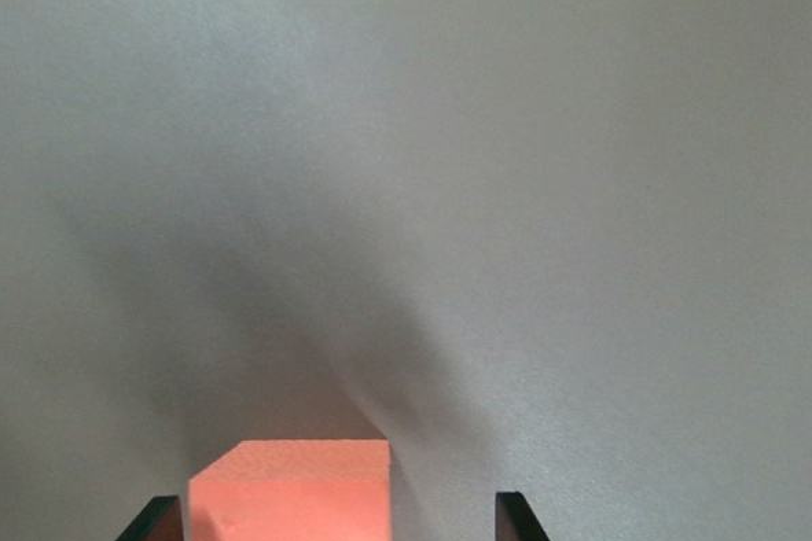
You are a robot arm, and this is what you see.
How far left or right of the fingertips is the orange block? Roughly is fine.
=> Left: 14mm.
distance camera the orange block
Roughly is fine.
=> ~158mm.
